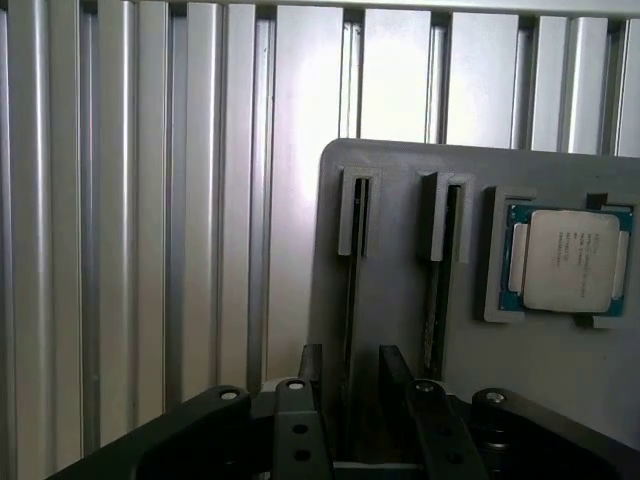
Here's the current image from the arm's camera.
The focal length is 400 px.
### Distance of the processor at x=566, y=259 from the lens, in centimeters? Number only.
16.2

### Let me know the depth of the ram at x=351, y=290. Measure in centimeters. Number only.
17.4

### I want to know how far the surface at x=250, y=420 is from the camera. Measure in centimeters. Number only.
9.7

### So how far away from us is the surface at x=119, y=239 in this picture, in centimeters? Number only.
18.3

